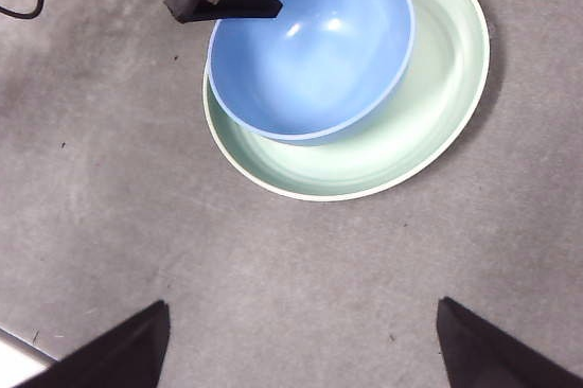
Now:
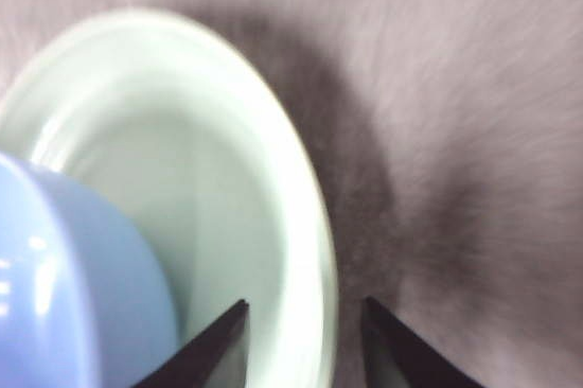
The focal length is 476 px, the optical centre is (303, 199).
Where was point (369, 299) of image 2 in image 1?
on the gripper
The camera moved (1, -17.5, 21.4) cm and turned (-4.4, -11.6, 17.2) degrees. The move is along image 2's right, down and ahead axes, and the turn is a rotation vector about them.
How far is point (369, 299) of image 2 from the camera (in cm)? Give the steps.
Match in image 1: it moves with the camera, so can't triangulate
Depth: about 12.1 cm
